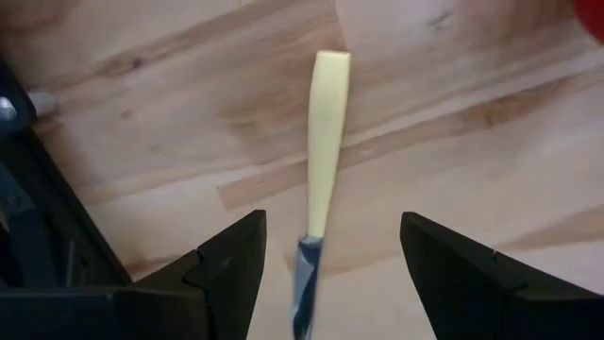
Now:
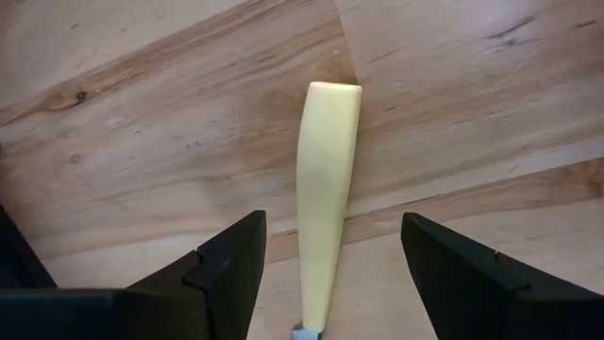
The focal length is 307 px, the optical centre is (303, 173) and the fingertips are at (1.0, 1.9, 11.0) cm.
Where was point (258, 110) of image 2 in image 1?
[278, 73]
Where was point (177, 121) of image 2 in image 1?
[217, 81]
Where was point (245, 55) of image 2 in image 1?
[270, 32]
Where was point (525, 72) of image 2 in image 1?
[447, 46]
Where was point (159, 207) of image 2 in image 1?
[196, 151]
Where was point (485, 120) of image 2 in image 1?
[426, 77]
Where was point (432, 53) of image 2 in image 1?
[393, 33]
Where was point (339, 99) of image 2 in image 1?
[338, 62]
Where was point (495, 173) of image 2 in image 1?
[433, 112]
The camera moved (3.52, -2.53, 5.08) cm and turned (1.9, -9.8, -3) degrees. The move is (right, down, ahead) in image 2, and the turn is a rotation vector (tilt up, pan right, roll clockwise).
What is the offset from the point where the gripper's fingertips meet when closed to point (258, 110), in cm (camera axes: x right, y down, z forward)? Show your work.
Same point in image 1: (278, 73)
Lens distortion: small
With the camera's turn undone = (278, 73) rotated by (-1.9, 9.8, 3) degrees = (336, 84)
Shift in x = 336 − 258 = 78 px
Pixels from centre = 336 − 303 = 33 px
Depth = (focal length × move right − pixels from centre × move ahead) ÷ shift = (307 × 3.52 − 33 × 5.08) ÷ 78 = (1080.64 − 167.64) ÷ 78 = 913 ÷ 78 = 11.7 cm
Right of the camera = (x − centre x) × depth ÷ focal length = (258 − 303) × 11.7 ÷ 307 = -1.7 cm
Down from the camera = (y − centre y) × depth ÷ focal length = (110 − 173) × 11.7 ÷ 307 = -2.4 cm
From the fingertips = (right, down, depth) − fingertips = (-1.7, -2.4, 11.7) − (1.0, 1.9, 11.0) = (-2.7, -4.3, 0.7) cm
Between the fingers? no
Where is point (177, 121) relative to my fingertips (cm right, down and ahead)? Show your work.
Same point in image 1: (217, 81)
Lens distortion: small
With the camera's turn undone = (217, 81) rotated by (-1.9, 9.8, 3) degrees = (276, 92)
Shift in x = 276 − 177 = 99 px
Pixels from centre = 276 − 303 = -27 px
Depth = (focal length × move right − pixels from centre × move ahead) ÷ shift = (307 × 3.52 − (-27) × 5.08) ÷ 99 = (1080.64 − (-137.16)) ÷ 99 = 1217.8 ÷ 99 = 12.3 cm
Right of the camera = (x − centre x) × depth ÷ focal length = (177 − 303) × 12.3 ÷ 307 = -5.0 cm
Down from the camera = (y − centre y) × depth ÷ focal length = (121 − 173) × 12.3 ÷ 307 = -2.1 cm
From the fingertips = (right, down, depth) − fingertips = (-5.0, -2.1, 12.3) − (1.0, 1.9, 11.0) = (-6.0, -4.0, 1.3) cm
Between the fingers? no
